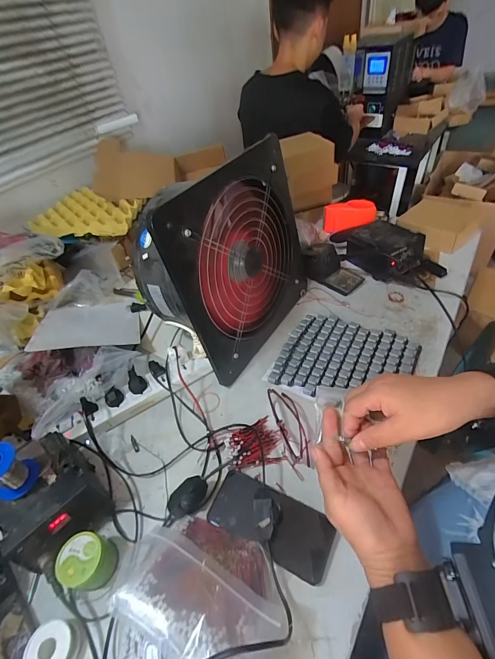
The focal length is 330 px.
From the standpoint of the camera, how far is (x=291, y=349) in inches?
26.00

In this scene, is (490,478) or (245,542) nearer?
(490,478)

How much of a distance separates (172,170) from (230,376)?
87.5cm

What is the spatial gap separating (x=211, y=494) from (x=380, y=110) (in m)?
1.762

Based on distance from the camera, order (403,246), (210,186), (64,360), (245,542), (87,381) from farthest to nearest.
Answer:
1. (403,246)
2. (64,360)
3. (87,381)
4. (210,186)
5. (245,542)

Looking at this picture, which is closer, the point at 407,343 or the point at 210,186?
the point at 210,186

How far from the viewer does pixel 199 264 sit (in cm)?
49.9

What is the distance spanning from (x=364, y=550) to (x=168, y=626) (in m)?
0.209

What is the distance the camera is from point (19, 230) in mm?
1010

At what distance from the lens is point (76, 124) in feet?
3.327

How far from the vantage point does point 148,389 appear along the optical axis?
61.4cm

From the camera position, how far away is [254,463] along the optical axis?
515 mm

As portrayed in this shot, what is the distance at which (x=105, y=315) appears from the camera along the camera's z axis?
80.2 centimetres

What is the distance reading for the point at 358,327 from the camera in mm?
676

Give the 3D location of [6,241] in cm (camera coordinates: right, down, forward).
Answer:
(-60.6, -22.1, 82.4)

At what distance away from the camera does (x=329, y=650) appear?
367 millimetres

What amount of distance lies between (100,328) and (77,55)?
0.843 metres

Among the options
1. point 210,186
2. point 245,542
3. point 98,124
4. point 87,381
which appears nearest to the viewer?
point 245,542

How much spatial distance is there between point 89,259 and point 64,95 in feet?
1.592

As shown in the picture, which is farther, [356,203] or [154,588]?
[356,203]

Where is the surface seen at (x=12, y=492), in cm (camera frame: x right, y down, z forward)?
(-31.1, 21.5, 43.4)

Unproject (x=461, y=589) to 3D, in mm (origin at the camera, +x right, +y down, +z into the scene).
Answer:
(170, 207, 262)

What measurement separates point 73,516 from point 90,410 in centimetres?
18.1
